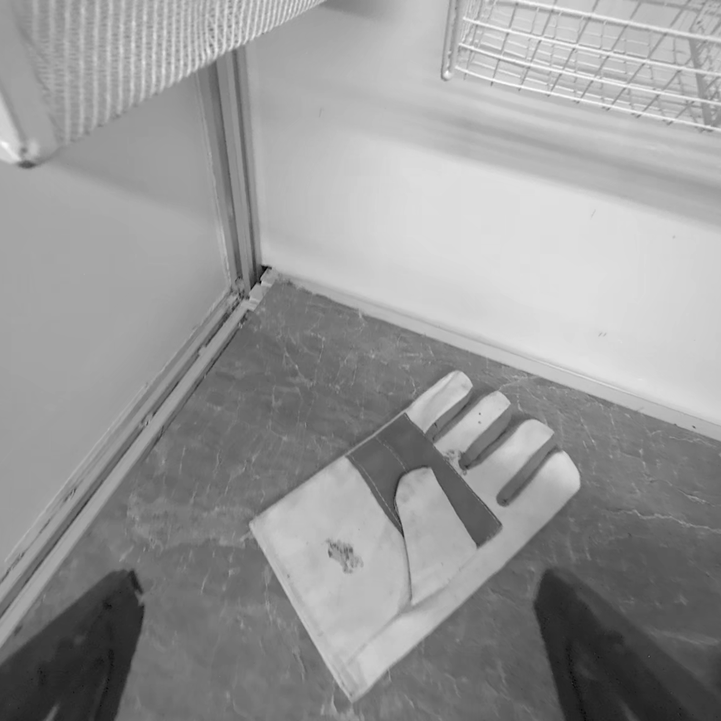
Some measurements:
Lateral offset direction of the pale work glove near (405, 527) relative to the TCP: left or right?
right

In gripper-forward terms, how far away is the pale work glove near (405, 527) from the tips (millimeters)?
170

